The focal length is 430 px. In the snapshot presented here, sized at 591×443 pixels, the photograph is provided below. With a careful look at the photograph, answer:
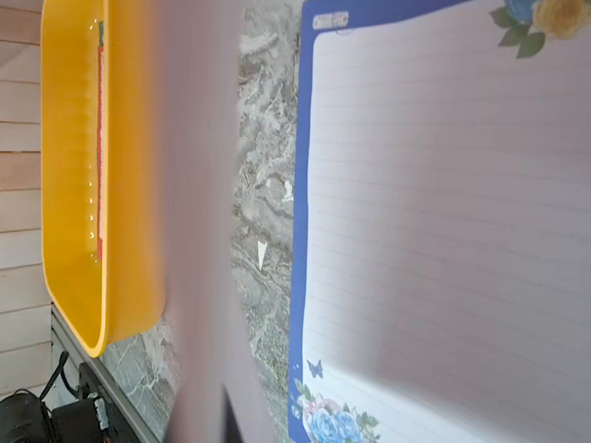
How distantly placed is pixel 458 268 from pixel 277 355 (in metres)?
0.145

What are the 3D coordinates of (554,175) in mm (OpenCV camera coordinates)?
(90, -17, 179)

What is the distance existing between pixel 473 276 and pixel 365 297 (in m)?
0.058

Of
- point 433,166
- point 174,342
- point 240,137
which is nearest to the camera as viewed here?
point 433,166

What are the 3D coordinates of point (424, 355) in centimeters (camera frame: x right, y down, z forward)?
(5.5, 5.6, 22.6)

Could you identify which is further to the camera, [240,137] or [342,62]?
[240,137]

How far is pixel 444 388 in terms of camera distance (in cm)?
22.0

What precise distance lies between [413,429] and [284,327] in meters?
0.093

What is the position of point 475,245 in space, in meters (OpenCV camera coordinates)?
(0.071, 0.008, 0.202)

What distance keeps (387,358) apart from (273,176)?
0.120m

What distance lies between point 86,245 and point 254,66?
0.375 meters

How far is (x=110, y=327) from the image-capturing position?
1.164 feet

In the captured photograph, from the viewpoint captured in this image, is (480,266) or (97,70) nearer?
(480,266)

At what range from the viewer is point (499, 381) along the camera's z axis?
20.3 cm

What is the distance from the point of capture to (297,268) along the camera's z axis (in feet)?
0.908

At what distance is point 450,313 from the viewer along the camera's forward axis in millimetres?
213

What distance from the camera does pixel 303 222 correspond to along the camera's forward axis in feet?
0.885

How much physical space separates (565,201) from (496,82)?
4.8 cm

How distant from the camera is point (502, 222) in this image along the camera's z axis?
0.634ft

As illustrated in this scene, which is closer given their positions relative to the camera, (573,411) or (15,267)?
(573,411)

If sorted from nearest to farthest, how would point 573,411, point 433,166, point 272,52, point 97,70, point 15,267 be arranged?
point 573,411
point 433,166
point 272,52
point 97,70
point 15,267

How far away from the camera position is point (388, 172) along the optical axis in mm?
226

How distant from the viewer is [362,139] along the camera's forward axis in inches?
9.21
